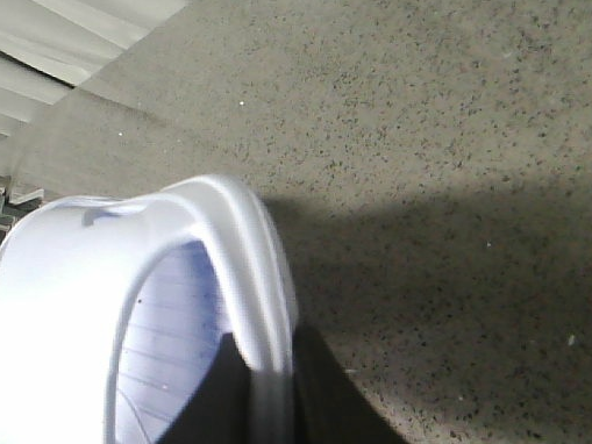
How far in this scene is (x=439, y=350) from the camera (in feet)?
0.895

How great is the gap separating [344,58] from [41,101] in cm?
84.2

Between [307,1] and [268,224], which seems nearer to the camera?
[268,224]

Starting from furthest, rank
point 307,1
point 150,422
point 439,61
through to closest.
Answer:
point 307,1, point 439,61, point 150,422

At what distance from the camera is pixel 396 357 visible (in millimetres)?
290

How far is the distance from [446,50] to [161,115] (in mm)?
378

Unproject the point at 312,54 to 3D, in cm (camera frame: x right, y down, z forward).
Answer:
(1.2, -12.7, 43.0)

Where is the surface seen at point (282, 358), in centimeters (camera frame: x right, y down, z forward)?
(-0.2, 2.4, 9.9)

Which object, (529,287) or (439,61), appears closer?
(529,287)

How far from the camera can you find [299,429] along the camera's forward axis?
0.078m

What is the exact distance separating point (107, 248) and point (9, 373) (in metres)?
0.042

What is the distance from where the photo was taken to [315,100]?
0.409 meters

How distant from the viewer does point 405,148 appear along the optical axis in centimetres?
32.8

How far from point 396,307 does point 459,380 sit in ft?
0.171

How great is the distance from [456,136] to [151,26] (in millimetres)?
520

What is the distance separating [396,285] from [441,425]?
2.88 inches

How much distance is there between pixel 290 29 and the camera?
46.6 centimetres

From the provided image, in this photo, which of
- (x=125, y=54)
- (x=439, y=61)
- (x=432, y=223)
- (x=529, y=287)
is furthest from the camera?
(x=125, y=54)

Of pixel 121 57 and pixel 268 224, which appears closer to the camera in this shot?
pixel 268 224

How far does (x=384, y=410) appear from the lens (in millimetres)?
285

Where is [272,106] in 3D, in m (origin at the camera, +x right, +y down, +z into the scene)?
(-0.019, -0.092, 0.451)

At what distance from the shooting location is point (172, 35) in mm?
668

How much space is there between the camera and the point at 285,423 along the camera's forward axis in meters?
0.088
